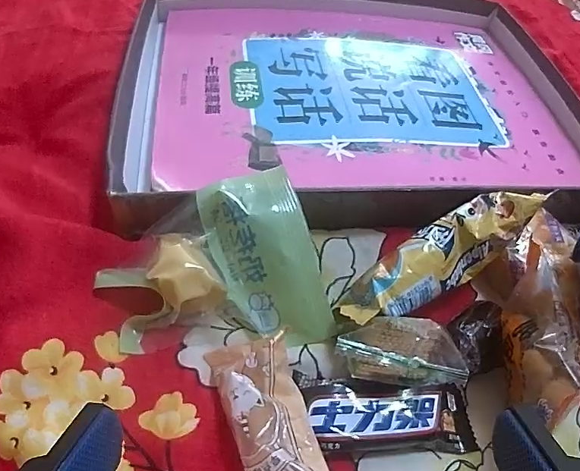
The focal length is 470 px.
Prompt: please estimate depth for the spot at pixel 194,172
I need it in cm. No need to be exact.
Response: 24 cm

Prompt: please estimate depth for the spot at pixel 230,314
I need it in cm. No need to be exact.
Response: 20 cm

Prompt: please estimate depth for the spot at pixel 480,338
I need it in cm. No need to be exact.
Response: 19 cm

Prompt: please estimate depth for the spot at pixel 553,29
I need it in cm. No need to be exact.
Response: 40 cm

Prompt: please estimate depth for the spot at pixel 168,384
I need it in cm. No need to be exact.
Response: 18 cm

